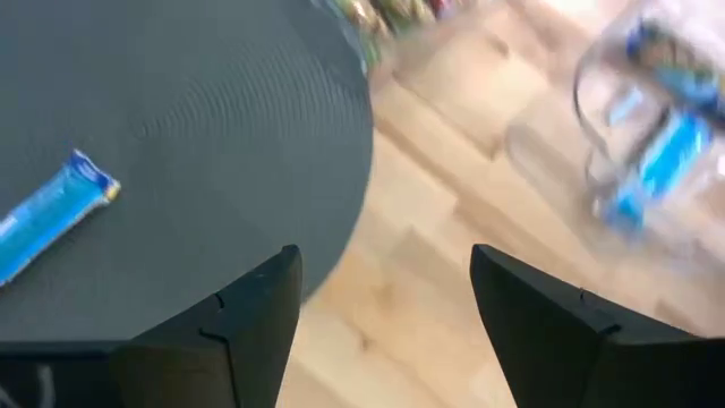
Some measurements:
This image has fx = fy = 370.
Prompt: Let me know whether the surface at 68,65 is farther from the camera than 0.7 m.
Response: no

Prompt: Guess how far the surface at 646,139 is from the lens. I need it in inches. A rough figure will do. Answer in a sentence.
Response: The surface at 646,139 appears at a camera distance of 13 in.

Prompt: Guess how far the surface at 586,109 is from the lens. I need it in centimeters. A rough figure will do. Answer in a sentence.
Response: Seen from the camera, the surface at 586,109 lies at a depth of 32 cm.

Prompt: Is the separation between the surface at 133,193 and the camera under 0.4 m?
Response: yes

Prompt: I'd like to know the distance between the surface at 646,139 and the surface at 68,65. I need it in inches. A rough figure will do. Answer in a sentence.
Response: A straight line from the surface at 646,139 to the surface at 68,65 would be 19 in long.

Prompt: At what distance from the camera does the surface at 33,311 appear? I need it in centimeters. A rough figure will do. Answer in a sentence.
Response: The distance between the lens and the surface at 33,311 is 27 cm.

